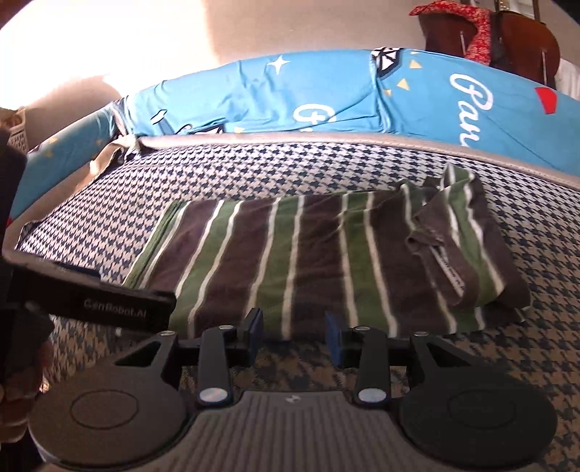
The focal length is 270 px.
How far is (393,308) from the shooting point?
193 millimetres

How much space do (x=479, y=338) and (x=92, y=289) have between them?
0.252 meters

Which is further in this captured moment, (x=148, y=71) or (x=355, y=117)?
(x=148, y=71)

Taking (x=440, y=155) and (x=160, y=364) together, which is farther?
(x=440, y=155)

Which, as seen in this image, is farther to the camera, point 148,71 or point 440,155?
point 148,71

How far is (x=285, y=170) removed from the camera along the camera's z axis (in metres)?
0.386

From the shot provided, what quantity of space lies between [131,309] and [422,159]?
0.410 metres

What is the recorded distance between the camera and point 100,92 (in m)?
0.638

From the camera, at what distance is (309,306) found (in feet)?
0.667

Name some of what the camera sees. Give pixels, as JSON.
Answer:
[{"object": "red cloth", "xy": [489, 32]}]

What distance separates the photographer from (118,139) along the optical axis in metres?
0.586

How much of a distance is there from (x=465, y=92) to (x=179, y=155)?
56.7 centimetres

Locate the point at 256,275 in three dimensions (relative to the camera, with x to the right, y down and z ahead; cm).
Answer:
(-3.2, 2.2, 23.9)

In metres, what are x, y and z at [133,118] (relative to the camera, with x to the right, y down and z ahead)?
(-0.447, -0.371, 0.599)

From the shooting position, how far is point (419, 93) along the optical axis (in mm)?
370

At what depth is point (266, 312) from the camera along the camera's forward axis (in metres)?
0.201

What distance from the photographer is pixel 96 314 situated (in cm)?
10.2

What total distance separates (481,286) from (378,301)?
0.268 ft
